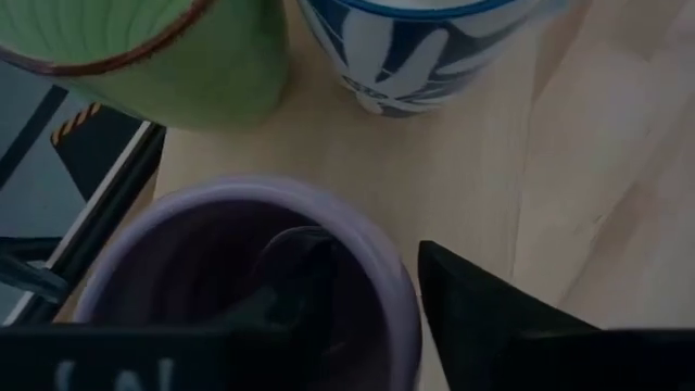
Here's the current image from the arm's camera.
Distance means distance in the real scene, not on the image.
How much distance lies between the spot at pixel column 475, row 276 and the spot at pixel column 190, row 48, point to point?

~9.4 centimeters

From the camera's viewpoint, is the spot at pixel column 426, row 113 closer in than the spot at pixel column 53, row 218? Yes or no?

Yes

The spot at pixel column 299, row 335 — depth?

~6.1 centimeters

Determine the distance from the spot at pixel column 464, row 342 to the spot at pixel column 167, row 39.

~10.1 centimeters

